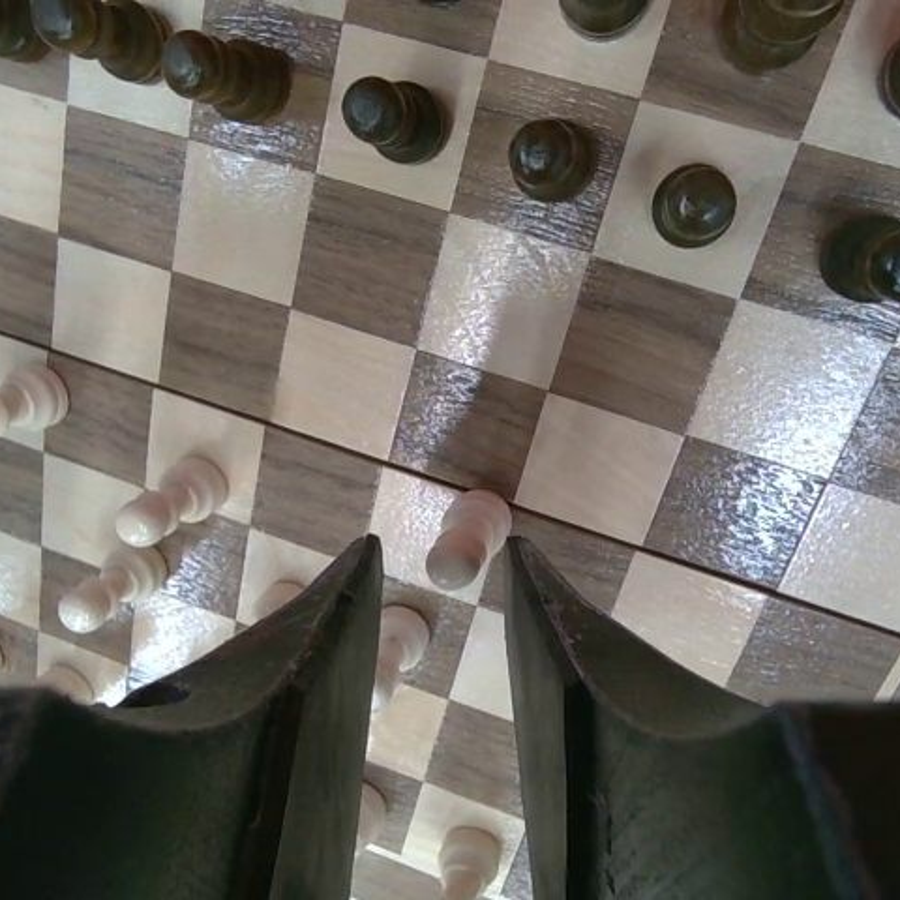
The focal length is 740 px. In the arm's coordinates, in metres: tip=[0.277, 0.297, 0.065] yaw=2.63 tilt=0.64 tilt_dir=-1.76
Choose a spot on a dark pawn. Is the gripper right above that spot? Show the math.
Dark pawn: pixel (876, 261)
Going straight down, the gripper lands at: (442, 555)
Gap right in the image ≈ 0.071 m
Gap up in the image ≈ 0.059 m
Image right, in the arm's axes = (cos(yaw), sin(yaw)) = (cos(2.63), sin(2.63)) = (-0.872, 0.490)
Image up, in the arm's axes = (-sin(yaw), cos(yaw)) = (-0.490, -0.872)
Move = gap right × image right + gap up × image up = 0.071 × (-0.872, 0.490) + 0.059 × (-0.490, -0.872) = (-0.091, -0.017) m
Goal = tip + move = (0.277, 0.297) + (-0.091, -0.017) = (0.186, 0.280) m
Length of the move = √((-0.091)² + (-0.017)²) = 0.093 m
Lined up (within 0.02 m)? 0.093 ≥ 0.02, so no
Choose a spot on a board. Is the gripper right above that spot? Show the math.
Board: pixel (767, 467)
Going straight down, the gripper lands at: (442, 555)
Gap right in the image ≈ 0.064 m
Gap up in the image ≈ 0.017 m
Image right, in the arm's axes = (cos(yaw), sin(yaw)) = (cos(2.63), sin(2.63)) = (-0.872, 0.490)
Image up, in the arm's axes = (-sin(yaw), cos(yaw)) = (-0.490, -0.872)
Move = gap right × image right + gap up × image up = 0.064 × (-0.872, 0.490) + 0.017 × (-0.490, -0.872) = (-0.064, 0.017) m
Goal = tip + move = (0.277, 0.297) + (-0.064, 0.017) = (0.213, 0.314) m
Length of the move = √((-0.064)² + 0.017²) = 0.066 m
Lined up (within 0.02 m)? 0.066 ≥ 0.02, so no
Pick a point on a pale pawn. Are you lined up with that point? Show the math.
Pale pawn: pixel (30, 402)
Going straight down, the gripper lands at: (442, 555)
Gap right in the image ≈ -0.107 m
Gap up in the image ≈ 0.024 m
Image right, in the arm's axes = (cos(yaw), sin(yaw)) = (cos(2.63), sin(2.63)) = (-0.872, 0.490)
Image up, in the arm's axes = (-sin(yaw), cos(yaw)) = (-0.490, -0.872)
Move = gap right × image right + gap up × image up = -0.107 × (-0.872, 0.490) + 0.024 × (-0.490, -0.872) = (0.082, -0.073) m
Goal = tip + move = (0.277, 0.297) + (0.082, -0.073) = (0.359, 0.224) m
Length of the move = √(0.082² + (-0.073)²) = 0.110 m
Lined up (within 0.02 m)? 0.110 ≥ 0.02, so no
